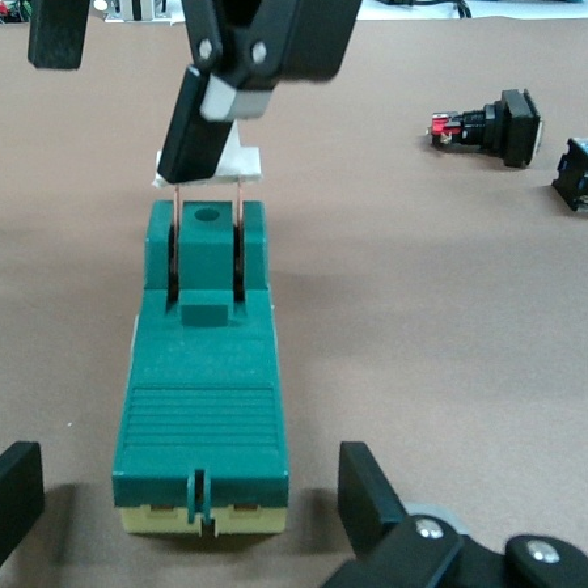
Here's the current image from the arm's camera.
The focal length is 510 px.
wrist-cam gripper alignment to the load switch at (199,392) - 0.005 meters to the right; 0.034 meters up
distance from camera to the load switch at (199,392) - 0.137 meters
